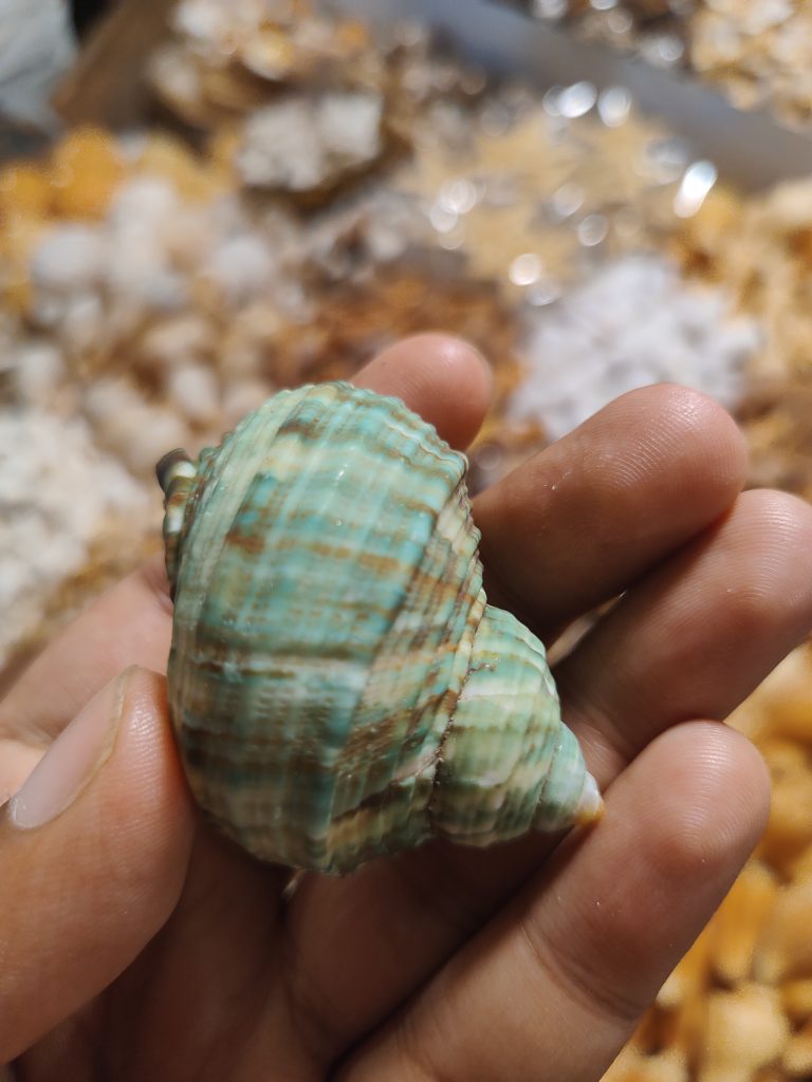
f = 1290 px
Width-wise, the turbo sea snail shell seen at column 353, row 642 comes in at five centimetres.
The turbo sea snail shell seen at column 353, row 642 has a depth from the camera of thirteen centimetres.
